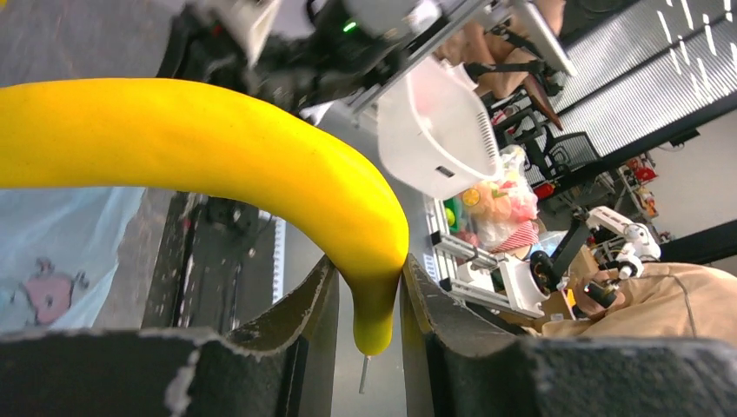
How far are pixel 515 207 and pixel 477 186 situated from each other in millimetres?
142

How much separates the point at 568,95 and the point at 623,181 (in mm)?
1289

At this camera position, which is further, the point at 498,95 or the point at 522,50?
the point at 498,95

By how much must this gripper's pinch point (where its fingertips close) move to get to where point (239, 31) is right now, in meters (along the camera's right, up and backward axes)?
(-0.082, 0.129, -0.083)

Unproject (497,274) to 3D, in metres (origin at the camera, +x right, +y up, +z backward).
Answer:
(0.319, -0.169, -0.978)

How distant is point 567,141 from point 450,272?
11.821 feet

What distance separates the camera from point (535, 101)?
3105 mm

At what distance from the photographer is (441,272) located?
31.86 inches

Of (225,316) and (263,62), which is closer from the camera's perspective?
(263,62)

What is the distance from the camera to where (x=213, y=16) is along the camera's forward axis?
24.0cm

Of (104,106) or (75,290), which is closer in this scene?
(104,106)

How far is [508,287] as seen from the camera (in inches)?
36.80

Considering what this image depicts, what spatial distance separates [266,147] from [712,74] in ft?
15.014

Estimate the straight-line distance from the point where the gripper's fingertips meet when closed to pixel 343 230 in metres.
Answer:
0.045

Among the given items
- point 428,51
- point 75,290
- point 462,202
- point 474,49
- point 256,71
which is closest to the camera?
point 256,71

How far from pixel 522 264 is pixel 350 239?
0.949 m

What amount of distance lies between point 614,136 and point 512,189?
3.213 metres

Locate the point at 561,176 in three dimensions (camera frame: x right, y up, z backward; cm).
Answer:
(193.0, 34.5, -386.8)

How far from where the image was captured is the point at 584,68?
13.251 feet

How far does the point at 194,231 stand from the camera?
46.5cm

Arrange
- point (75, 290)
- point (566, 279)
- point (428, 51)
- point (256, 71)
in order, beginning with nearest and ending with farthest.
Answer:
point (256, 71) → point (75, 290) → point (428, 51) → point (566, 279)

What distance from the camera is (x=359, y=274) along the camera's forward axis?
0.117m

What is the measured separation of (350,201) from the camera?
0.336 feet

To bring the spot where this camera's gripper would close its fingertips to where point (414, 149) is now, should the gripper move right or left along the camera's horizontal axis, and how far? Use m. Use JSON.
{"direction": "right", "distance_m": 0.085}

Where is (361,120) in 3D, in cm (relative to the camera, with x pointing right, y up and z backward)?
(-3.2, 20.8, -87.3)

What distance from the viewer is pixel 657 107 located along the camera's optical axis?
3.549m

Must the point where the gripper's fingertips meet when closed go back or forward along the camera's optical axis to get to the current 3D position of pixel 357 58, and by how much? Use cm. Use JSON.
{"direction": "forward", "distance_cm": 12.2}
